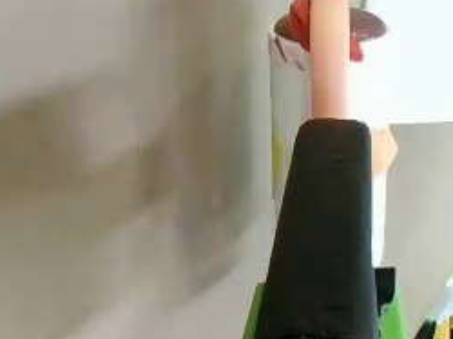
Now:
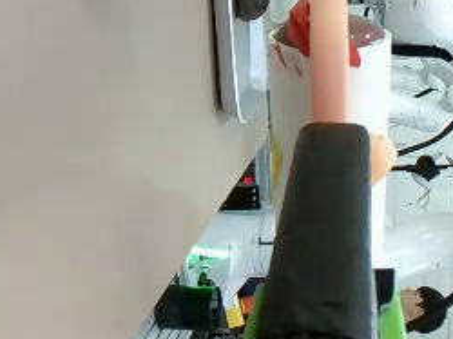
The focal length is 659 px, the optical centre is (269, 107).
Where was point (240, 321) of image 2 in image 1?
[444, 335]
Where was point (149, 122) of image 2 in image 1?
[411, 225]
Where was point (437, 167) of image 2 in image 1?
out of view
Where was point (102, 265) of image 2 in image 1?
out of view
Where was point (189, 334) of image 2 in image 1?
out of view
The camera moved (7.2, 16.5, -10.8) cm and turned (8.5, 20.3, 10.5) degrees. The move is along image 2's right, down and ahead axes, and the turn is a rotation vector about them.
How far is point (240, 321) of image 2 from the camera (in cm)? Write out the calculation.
In image 1: (444, 335)
Lens distortion: too large to triangulate
Depth ≈ 135.6 cm
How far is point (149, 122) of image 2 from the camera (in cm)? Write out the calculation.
In image 1: (411, 225)
Lens distortion: small
With the camera's turn undone = (411, 225) rotated by (-8.5, -20.3, -10.5) degrees = (205, 319)
Shift in y = 319 - 122 = 197 px
Pixels from centre = 319 - 107 = 212 px
Depth = (focal length · move down - pixels from centre · move ahead) / shift = (659 · 16.5 - 212 · (-10.8)) / 197 = (10873.5 - (-2289.6)) / 197 = 13163.1 / 197 = 66.8 cm
